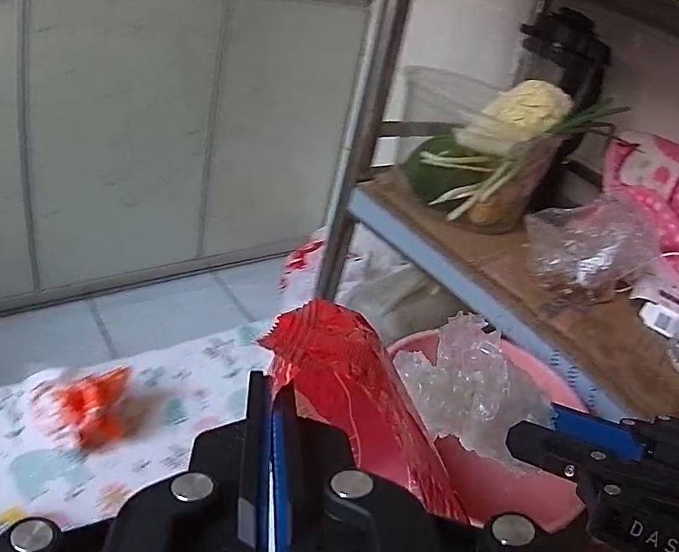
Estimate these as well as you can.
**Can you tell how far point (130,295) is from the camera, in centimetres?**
114.6cm

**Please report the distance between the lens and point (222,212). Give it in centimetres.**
119.3cm

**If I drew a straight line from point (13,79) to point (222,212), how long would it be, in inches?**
23.2in

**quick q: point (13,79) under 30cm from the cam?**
no

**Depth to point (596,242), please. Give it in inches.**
19.6in

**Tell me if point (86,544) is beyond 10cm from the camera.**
no

